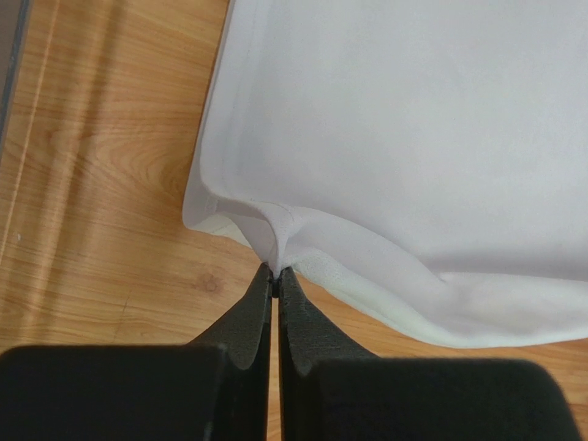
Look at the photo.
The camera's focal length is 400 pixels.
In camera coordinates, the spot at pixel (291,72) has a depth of eight inches.
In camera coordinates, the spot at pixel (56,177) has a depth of seven inches.
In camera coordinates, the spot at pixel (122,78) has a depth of seven inches.
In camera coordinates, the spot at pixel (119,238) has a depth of eight inches.
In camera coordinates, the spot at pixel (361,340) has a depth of ten inches.
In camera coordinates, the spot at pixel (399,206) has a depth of ten inches.
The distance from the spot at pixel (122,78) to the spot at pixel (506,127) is nine inches.
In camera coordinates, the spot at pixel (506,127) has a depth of eleven inches.
